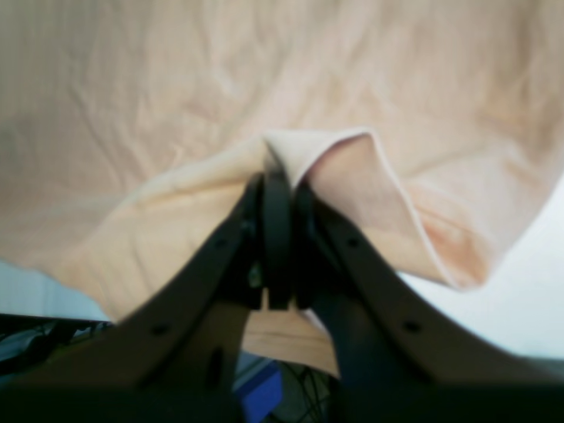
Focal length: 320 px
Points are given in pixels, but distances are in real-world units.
As the crow flies, the spot at pixel 380,356 to the spot at pixel 377,284 is 0.6 inches.
The spot at pixel 242,225 and the spot at pixel 131,367 are 1.8 inches apart.
Looking at the spot at pixel 242,225 and the spot at pixel 136,331, the camera sits closer to the spot at pixel 136,331.
In camera coordinates, the spot at pixel 377,284 has a depth of 2.7 inches.
Looking through the camera, the spot at pixel 131,367 is about 2.0 inches away.
The camera's distance to the spot at pixel 125,345 comes out to 2.2 inches.
The spot at pixel 94,349 and the spot at pixel 125,345 sit about 0.2 inches from each other.
